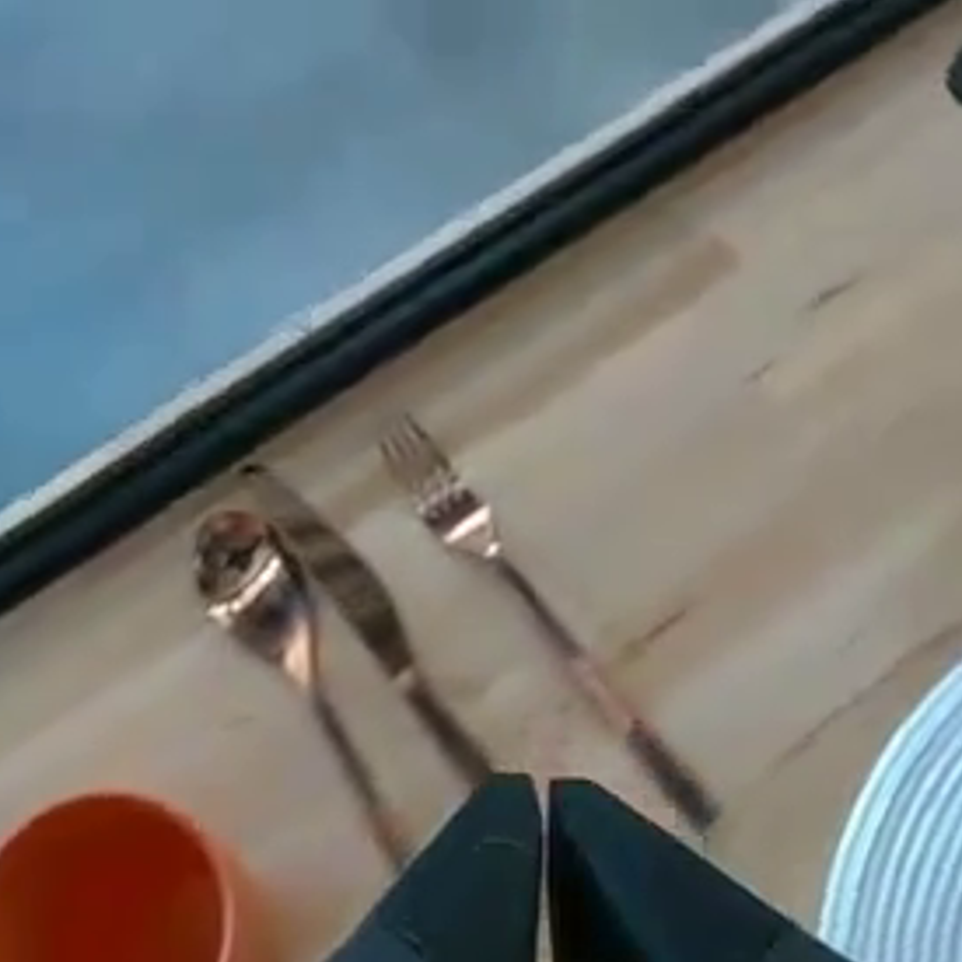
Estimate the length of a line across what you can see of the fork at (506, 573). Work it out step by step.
Actual size ≈ 20.2 cm
Edges: (387, 435), (715, 817)
Apparent size = sqrt((715 - 387)^2 + (817 - 435)^2) = 503 px
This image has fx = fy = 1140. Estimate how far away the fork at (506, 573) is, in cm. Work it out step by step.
Depth = focal length * actual size / apparent size = 1140 * 20.2 / 503 = 45.8 cm
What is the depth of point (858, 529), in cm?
43.8
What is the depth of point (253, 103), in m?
1.589
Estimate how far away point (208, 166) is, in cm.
156.2
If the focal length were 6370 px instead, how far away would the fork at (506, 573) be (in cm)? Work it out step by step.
Depth = focal length * actual size / apparent size = 6370 * 20.2 / 503 = 255.8 cm
